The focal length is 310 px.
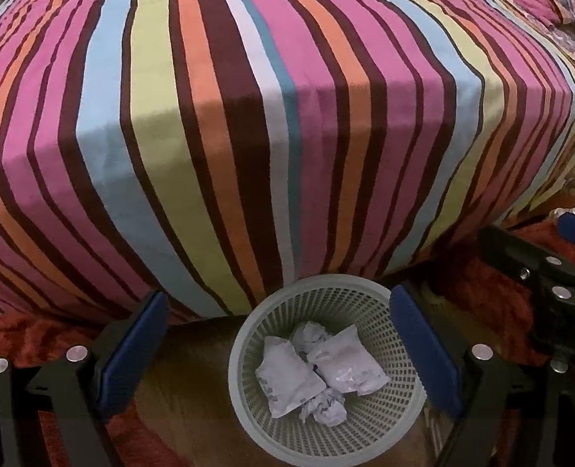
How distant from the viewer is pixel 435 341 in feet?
0.248

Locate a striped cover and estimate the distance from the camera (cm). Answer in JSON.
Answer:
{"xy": [229, 87], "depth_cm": 16.4}

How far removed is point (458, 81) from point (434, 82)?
2.8 centimetres

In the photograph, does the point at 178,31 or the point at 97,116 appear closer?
the point at 97,116

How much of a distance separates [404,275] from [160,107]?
0.615 meters

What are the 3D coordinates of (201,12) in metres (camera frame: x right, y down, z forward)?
(-0.066, -0.171, 0.186)

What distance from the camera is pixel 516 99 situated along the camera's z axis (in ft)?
0.688

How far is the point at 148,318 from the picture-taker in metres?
0.089

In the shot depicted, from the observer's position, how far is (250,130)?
6.87 inches

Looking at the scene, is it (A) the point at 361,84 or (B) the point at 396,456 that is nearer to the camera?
(A) the point at 361,84

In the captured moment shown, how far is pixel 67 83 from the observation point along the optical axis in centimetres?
15.5

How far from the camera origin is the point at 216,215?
0.221 m

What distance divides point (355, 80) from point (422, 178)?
0.397 ft

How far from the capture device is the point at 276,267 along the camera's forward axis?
310 mm

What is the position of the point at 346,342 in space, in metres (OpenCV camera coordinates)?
(0.096, 0.175, 0.465)

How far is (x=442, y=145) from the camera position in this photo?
0.224m

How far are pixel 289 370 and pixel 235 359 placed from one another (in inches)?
4.72

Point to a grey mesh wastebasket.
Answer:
(372, 420)
